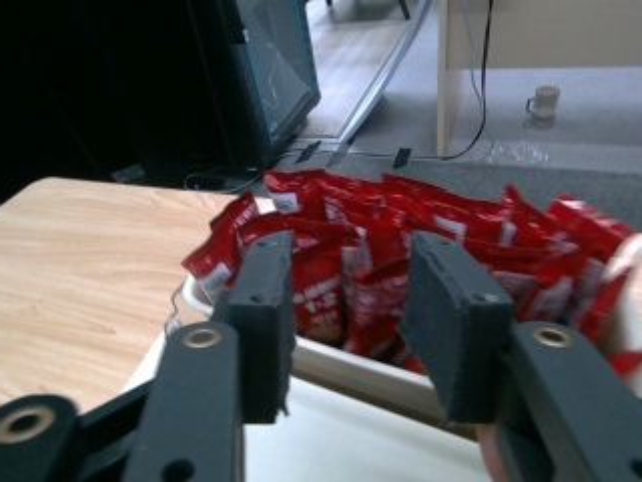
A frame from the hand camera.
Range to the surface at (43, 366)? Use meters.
about 0.336 m
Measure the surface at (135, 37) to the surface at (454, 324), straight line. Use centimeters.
about 149.6 cm
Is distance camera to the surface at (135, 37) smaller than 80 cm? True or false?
false
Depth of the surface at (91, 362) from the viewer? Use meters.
about 0.332 m
